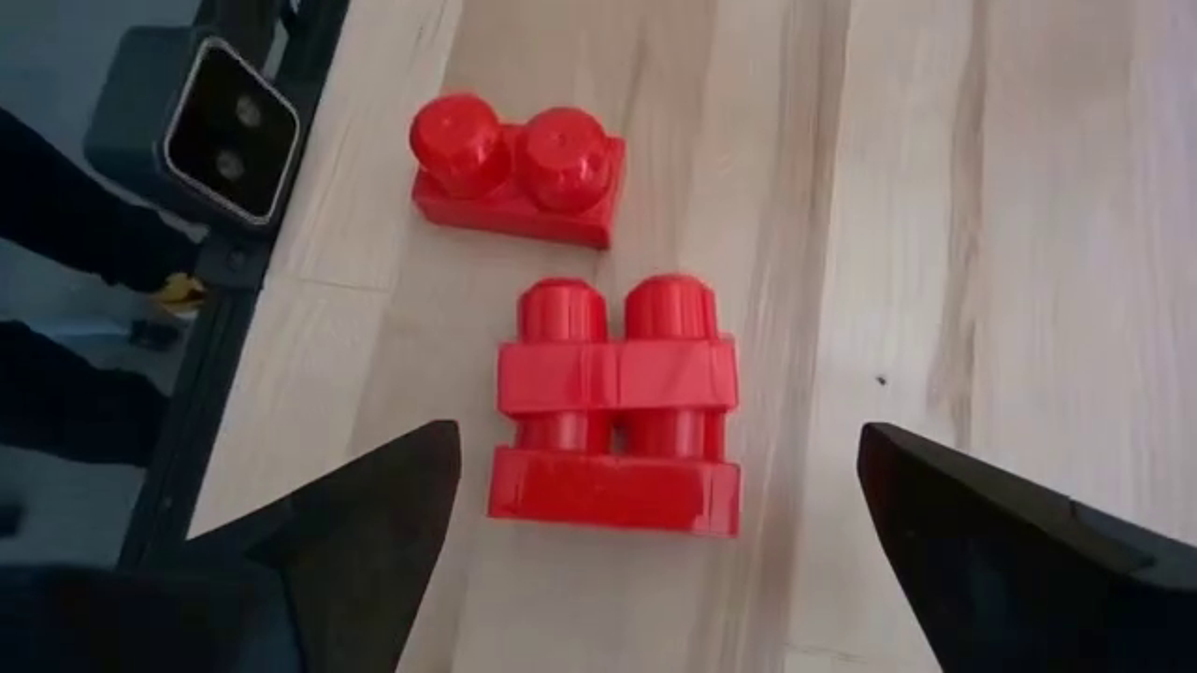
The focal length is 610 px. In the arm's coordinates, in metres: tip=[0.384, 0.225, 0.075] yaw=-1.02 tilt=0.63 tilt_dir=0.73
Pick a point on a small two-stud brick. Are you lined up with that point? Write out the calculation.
Small two-stud brick: at (515, 169)
Going straight down, the gripper lands at: (669, 459)
Offset right in the image ≈ -0.044 m
Offset up in the image ≈ 0.083 m
Image right, in the arm's axes = (cos(yaw), sin(yaw)) = (cos(-1.02), sin(-1.02)) = (0.523, -0.852)
Image up, in the arm's axes = (-sin(yaw), cos(yaw)) = (0.852, 0.523)
Move = offset right × image right + offset up × image up = -0.044 × (0.523, -0.852) + 0.083 × (0.852, 0.523) = (0.048, 0.081) m
Goal = tip + move = (0.384, 0.225) + (0.048, 0.081) = (0.432, 0.306) m
Distance to move = √(0.048² + 0.081²) = 0.094 m
Lined up (within 0.02 m)? 0.094 ≥ 0.02, so no
